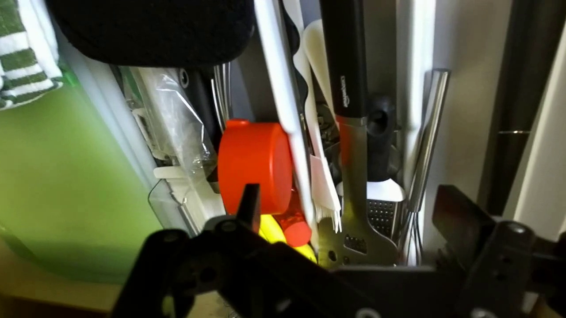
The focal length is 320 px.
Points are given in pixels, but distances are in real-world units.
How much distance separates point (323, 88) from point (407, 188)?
0.429 feet

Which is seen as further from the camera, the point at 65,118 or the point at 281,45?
the point at 65,118

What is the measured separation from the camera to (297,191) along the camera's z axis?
0.36 m

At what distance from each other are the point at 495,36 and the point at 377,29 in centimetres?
8.1

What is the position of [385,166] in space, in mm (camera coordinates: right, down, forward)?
(92, 6, 295)

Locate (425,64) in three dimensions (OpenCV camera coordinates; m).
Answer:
(0.110, -0.075, 0.254)

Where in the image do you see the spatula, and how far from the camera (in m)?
[353,172], 0.289 m

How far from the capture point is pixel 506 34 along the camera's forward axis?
0.746 feet

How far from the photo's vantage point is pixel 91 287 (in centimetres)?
51.2

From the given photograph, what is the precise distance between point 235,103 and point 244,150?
0.217ft

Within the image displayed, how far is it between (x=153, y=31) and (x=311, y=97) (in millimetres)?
132

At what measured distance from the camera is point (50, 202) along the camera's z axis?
0.44 metres

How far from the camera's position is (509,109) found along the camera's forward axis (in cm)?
24.5

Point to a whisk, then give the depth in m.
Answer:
(426,145), 0.286 m

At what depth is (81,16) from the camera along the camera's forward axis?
23.5cm

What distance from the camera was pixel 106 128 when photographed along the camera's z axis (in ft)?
1.13

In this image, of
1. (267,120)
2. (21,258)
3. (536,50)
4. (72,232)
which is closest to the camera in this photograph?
(536,50)

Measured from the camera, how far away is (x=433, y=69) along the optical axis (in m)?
0.26

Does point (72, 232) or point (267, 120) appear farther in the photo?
point (72, 232)
